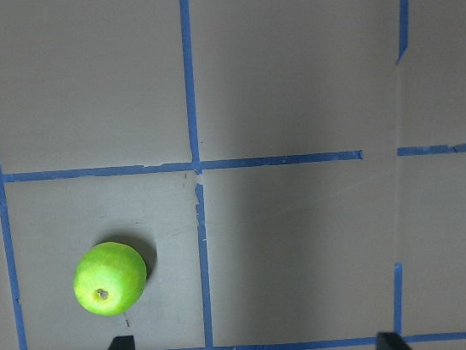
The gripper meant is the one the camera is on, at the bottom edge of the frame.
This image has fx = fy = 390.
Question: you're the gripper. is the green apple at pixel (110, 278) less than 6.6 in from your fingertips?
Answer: nope

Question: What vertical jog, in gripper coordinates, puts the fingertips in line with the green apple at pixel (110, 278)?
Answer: 2.2 in down

